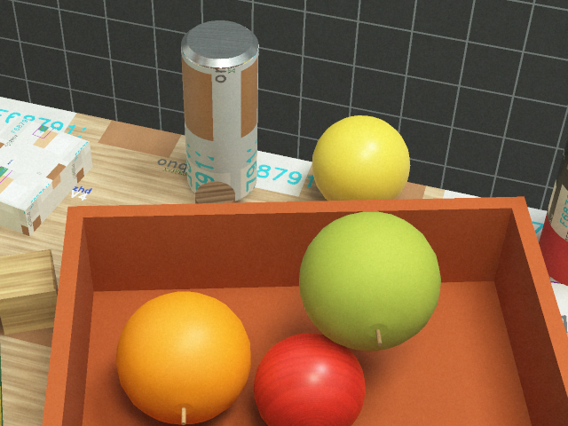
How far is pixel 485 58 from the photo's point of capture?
3.647 feet

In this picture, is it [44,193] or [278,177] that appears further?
[278,177]

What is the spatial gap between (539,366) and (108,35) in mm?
730

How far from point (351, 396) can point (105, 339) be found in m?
0.182

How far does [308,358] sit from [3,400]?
203 millimetres

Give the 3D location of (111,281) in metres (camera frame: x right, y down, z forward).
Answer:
(-0.118, 0.047, 0.744)

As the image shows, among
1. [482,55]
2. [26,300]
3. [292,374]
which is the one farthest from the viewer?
[482,55]

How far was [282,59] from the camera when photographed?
118.5 cm

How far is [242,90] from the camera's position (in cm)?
74.8

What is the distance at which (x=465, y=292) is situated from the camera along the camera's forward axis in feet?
2.488

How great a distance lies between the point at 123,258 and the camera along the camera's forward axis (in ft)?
2.389

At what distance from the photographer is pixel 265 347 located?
71.9 cm

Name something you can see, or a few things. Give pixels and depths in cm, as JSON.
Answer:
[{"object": "block", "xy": [27, 291], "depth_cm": 70.5}, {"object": "can", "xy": [221, 105], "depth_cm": 75.0}]

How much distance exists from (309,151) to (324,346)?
0.645 meters

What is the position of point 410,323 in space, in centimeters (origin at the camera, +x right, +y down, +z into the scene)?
(7.2, 6.3, 62.1)

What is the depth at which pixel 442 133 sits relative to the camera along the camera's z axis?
1194mm

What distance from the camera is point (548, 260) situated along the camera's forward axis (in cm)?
76.9

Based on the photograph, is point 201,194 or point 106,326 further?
point 201,194
